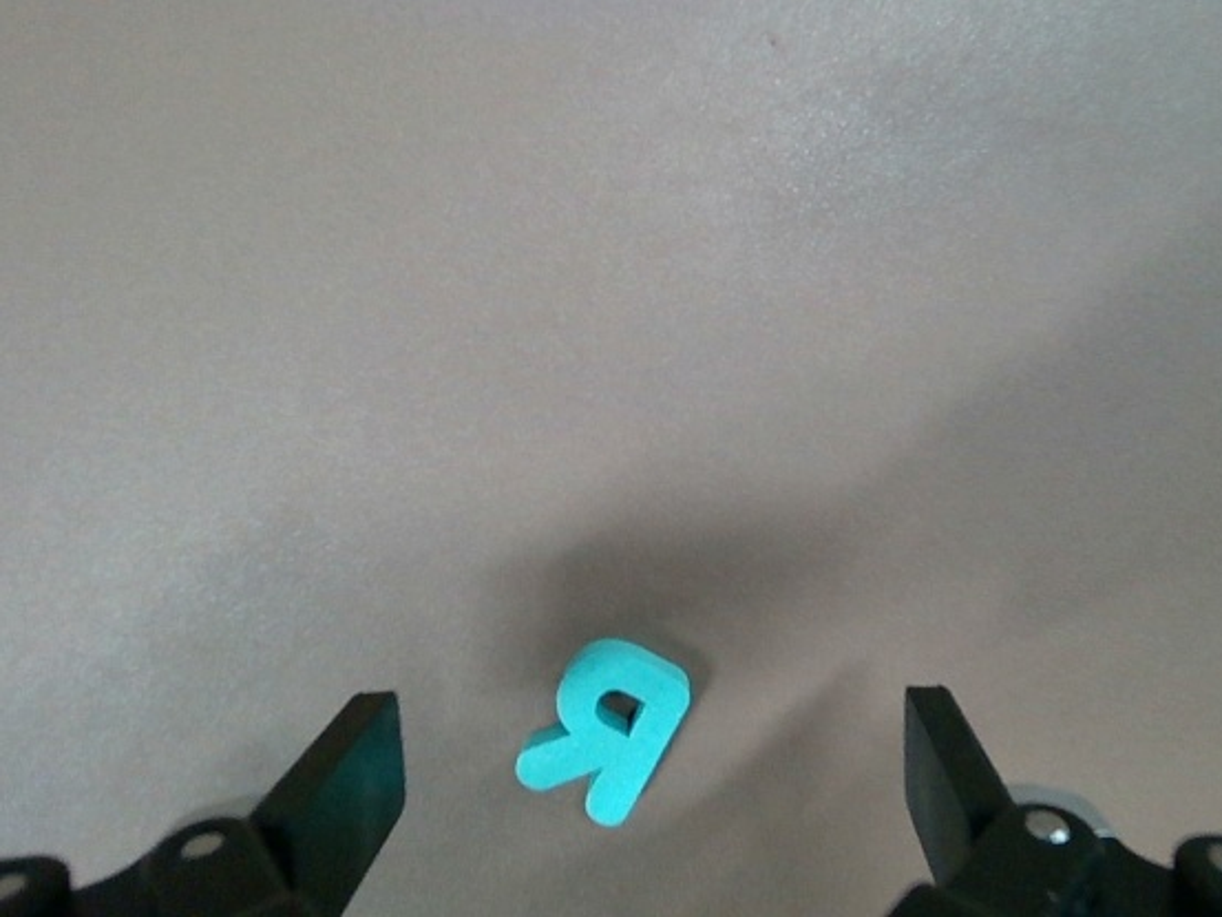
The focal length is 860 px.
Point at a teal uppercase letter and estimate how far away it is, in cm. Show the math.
Location: (602, 745)
Opposite edges: (579, 777), (648, 652)
Apparent span = √((648 − 579)² + (777 − 652)²) = 143 px
Real span ≈ 2.9 cm
Depth = focal length × real span ÷ apparent span = 860 × 2.9 ÷ 143 = 17.4 cm
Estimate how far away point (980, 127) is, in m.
0.181
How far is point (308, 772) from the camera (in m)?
0.120
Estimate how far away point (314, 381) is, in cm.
17.8
